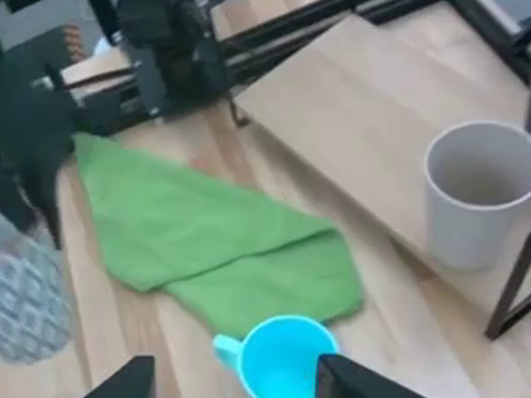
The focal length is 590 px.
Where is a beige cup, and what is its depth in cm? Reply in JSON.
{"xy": [485, 155], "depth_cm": 48.2}
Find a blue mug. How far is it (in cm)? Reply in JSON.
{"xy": [272, 361], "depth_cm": 54.2}
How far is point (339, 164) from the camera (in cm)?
64.0
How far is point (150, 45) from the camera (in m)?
0.757
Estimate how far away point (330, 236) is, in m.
0.642
